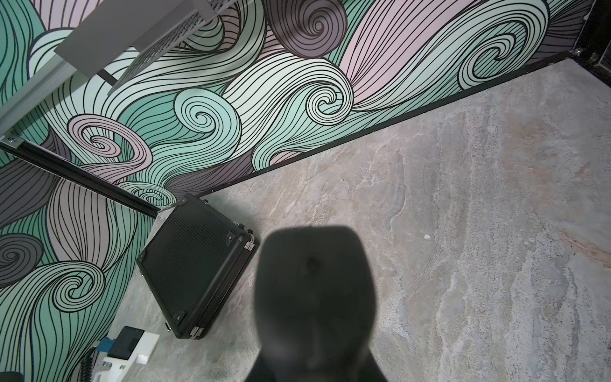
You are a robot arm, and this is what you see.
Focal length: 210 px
Do you think the spot at pixel <225, 319> or the spot at pixel <303, 180> is closer to the camera?
=> The spot at pixel <225, 319>
Do you think the spot at pixel <446, 17> or the spot at pixel <170, 355> is closer to the camera?
=> The spot at pixel <446, 17>
Do you think the spot at pixel <212, 50> or the spot at pixel <387, 130> is closer to the camera?
=> The spot at pixel <212, 50>
Camera-to-spot at pixel <507, 225> range?
=> 0.309 m
What distance is there between the spot at pixel <225, 319> and the spot at pixel <446, 17>?
=> 0.660 m
